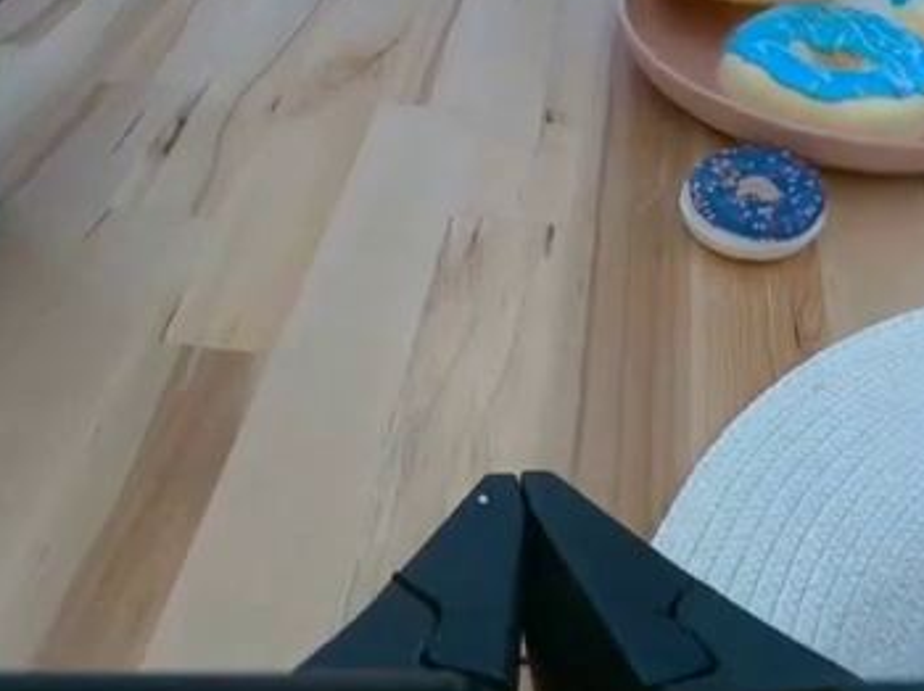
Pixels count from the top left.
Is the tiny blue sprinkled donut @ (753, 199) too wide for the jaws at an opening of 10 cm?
Nope
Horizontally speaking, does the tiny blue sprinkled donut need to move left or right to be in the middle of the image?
Left
